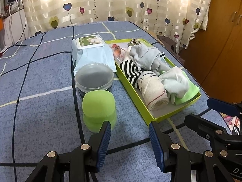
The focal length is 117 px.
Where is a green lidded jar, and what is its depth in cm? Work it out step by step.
Pixel: (99, 110)
Edges: (83, 113), (116, 109)
Size in pixels = √((116 − 83)² + (113 − 109)²) = 33 px
Real size ≈ 4.6 cm
Distance from the camera = focal length × real size ÷ size in pixels = 117 × 4.6 ÷ 33 = 16.3 cm
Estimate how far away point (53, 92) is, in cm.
22.6
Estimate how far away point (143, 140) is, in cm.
19.1
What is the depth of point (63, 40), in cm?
38.7
